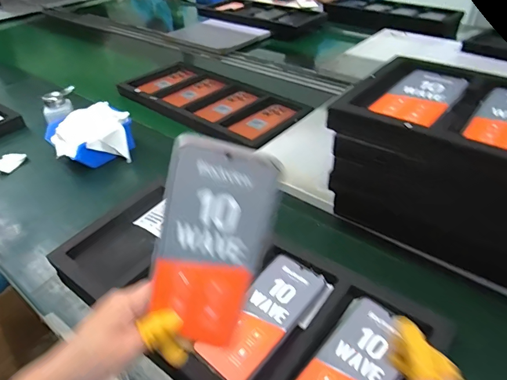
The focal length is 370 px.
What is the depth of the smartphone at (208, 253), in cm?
28.6
